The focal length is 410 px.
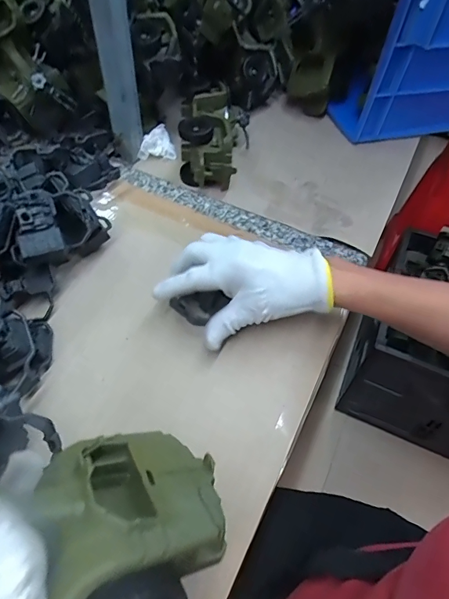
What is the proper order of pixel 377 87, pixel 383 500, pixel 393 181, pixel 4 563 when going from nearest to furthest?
pixel 4 563 < pixel 377 87 < pixel 393 181 < pixel 383 500

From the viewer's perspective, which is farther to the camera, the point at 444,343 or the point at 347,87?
the point at 347,87

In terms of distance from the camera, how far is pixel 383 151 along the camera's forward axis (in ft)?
2.316

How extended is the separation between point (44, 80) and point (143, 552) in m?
0.561

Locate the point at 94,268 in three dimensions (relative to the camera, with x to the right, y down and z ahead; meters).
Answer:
(-0.144, -0.034, 0.452)

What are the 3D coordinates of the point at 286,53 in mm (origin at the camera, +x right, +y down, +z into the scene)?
(103, -408, 677)

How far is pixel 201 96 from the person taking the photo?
558 millimetres

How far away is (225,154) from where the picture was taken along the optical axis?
20.41 inches

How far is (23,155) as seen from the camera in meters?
0.487

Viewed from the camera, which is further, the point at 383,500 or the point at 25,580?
the point at 383,500

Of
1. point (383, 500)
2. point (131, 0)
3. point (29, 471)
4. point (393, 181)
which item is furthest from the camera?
point (383, 500)

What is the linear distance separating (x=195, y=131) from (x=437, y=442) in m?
0.951

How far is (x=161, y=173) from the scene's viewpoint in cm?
62.1

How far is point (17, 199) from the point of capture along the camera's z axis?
382 millimetres

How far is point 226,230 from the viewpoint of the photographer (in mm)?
500

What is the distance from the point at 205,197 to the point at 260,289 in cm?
23.4

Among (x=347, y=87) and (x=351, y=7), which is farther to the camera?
(x=347, y=87)

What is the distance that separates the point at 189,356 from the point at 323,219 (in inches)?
10.58

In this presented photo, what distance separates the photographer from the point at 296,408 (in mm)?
369

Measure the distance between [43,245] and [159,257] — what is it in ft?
0.415

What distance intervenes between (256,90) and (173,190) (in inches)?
9.81

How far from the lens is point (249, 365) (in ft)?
1.245

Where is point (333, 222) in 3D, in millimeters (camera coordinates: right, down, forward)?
(142, -100, 528)
